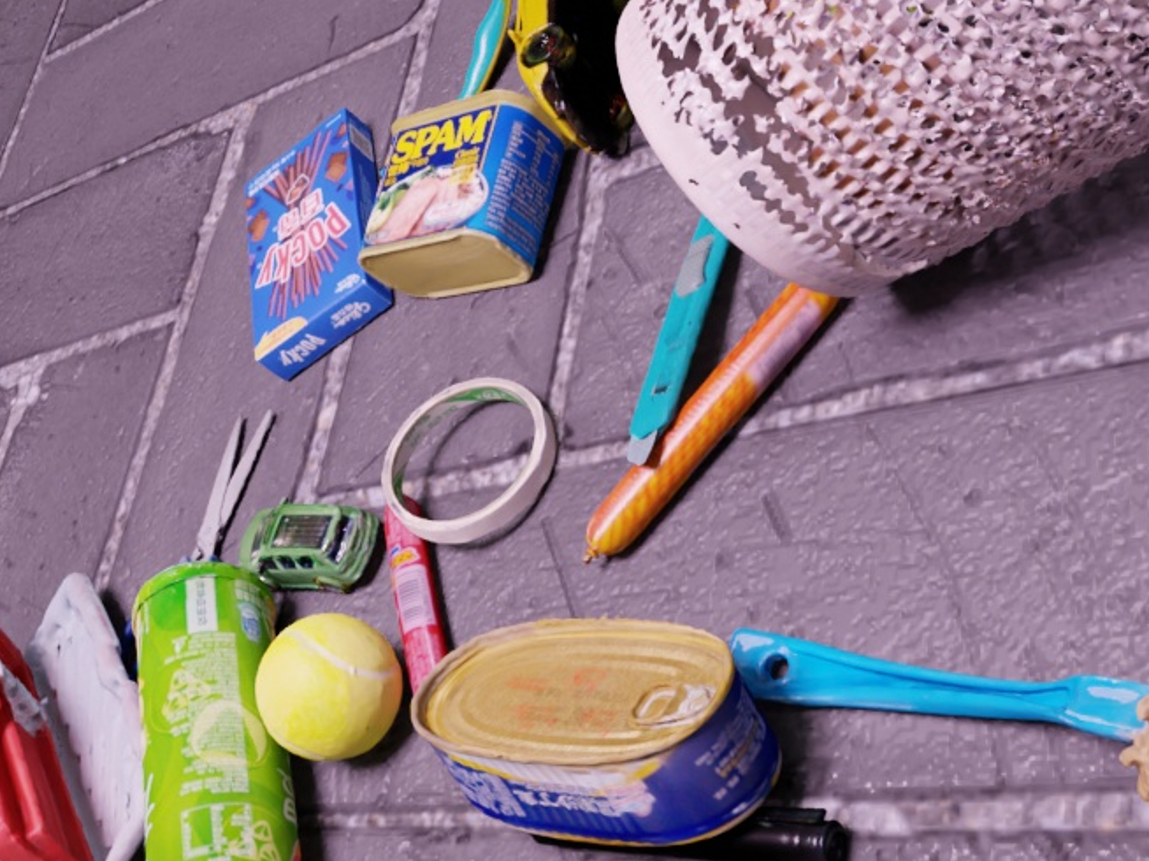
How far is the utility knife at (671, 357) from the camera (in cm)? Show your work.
Opposite edges: (714, 226), (638, 466)
Physical size parallel to the image plane ≈ 11.0 cm
Size in pixels = √((714 − 638)² + (466 − 226)²) = 252 px
Focal length ≈ 1610 px
Distance = focal length × physical size ÷ size in pixels = 1610 × 11.0 ÷ 252 = 70.3 cm
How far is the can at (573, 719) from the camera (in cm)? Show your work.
Opposite edges: (415, 730), (772, 730)
Physical size parallel to the image plane ≈ 13.4 cm
Size in pixels = 772 − 415 = 357 px
Distance = focal length × physical size ÷ size in pixels = 1610 × 13.4 ÷ 357 = 60.4 cm
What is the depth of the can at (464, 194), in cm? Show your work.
Opposite edges: (465, 98), (465, 295)
Physical size parallel to the image plane ≈ 10.2 cm
Size in pixels = 295 − 98 = 197 px
Distance = focal length × physical size ÷ size in pixels = 1610 × 10.2 ÷ 197 = 83.4 cm
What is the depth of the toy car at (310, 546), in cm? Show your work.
Opposite edges: (240, 544), (375, 551)
Physical size parallel to the image plane ≈ 6.8 cm
Size in pixels = √((375 − 240)² + (551 − 544)²) = 135 px
Distance = focal length × physical size ÷ size in pixels = 1610 × 6.8 ÷ 135 = 81.1 cm
